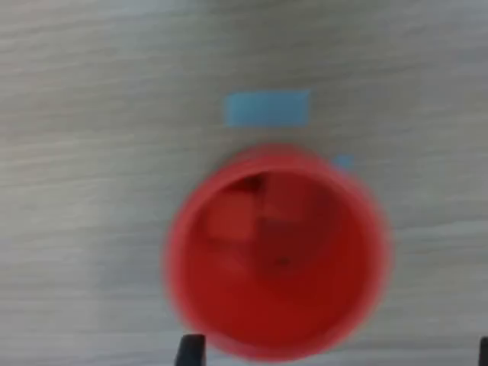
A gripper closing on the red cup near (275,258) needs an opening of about 9.4 cm.
